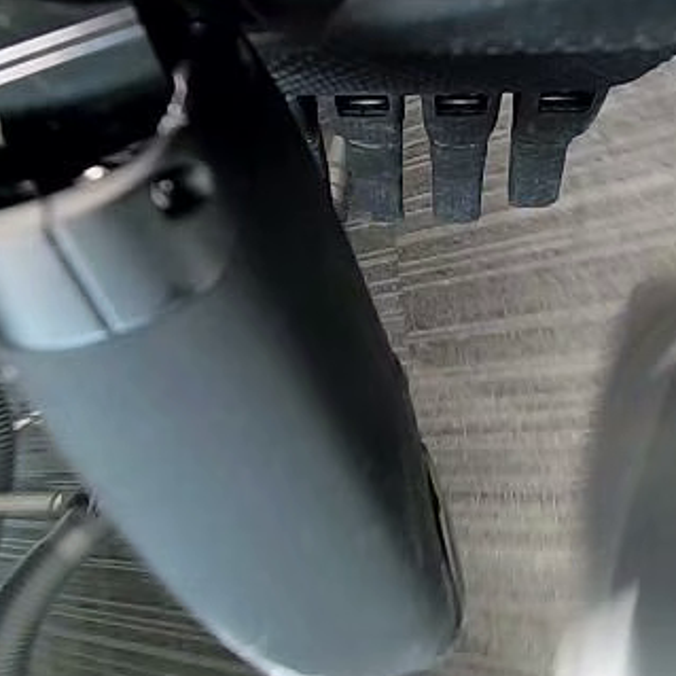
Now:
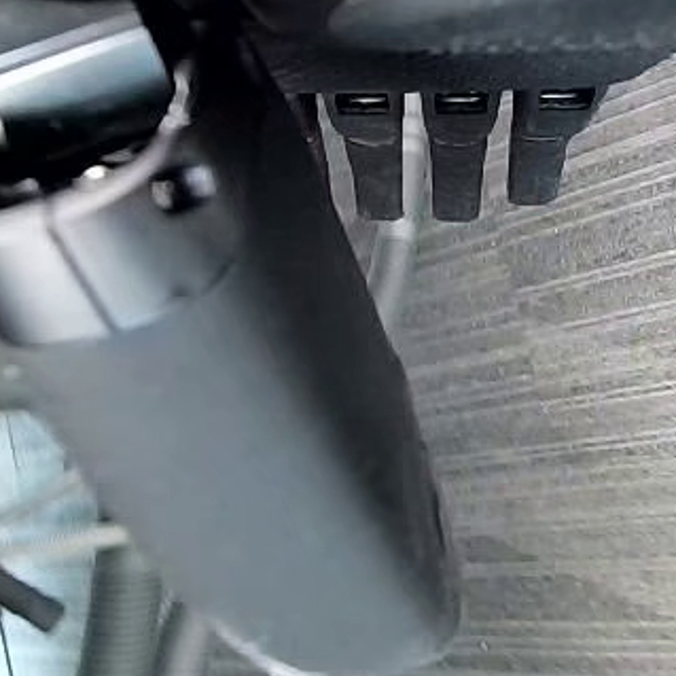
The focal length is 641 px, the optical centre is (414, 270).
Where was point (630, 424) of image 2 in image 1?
[488, 470]
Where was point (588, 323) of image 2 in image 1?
[463, 370]
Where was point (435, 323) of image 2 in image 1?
hidden
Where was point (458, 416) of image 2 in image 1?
hidden
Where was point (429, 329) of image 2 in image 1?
hidden
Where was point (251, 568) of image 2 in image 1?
on the gripper
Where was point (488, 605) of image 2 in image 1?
hidden
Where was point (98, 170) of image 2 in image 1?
on the gripper
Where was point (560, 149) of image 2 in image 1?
on the gripper
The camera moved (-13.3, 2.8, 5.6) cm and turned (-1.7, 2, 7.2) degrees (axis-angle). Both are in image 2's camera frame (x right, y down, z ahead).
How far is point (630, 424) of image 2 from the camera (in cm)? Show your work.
Same point in image 1: (488, 470)
Lens distortion: small
With the camera's turn undone = (488, 470) rotated by (1.7, -2, -7.2) degrees = (488, 439)
Disparity in x = 488 - 630 = -142 px
Pixels from centre = 488 - 414 = 74 px
Depth = (focal length · move right - pixels from centre · move ahead) / disparity = (641 · (-13.3) - 74 · 5.6) / (-142) = (-8525.3 - 414.4) / (-142) = -8939.7 / (-142) = 63.0 cm
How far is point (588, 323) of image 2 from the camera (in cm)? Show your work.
Same point in image 1: (463, 370)
Lens distortion: small
With the camera's turn undone = (463, 370) rotated by (1.7, -2, -7.2) degrees = (451, 345)
Disparity in x = 451 - 588 = -137 px
Pixels from centre = 451 - 414 = 37 px
Depth = (focal length · move right - pixels from centre · move ahead) / disparity = (641 · (-13.3) - 37 · 5.6) / (-137) = (-8525.3 - 207.2) / (-137) = -8732.5 / (-137) = 63.7 cm
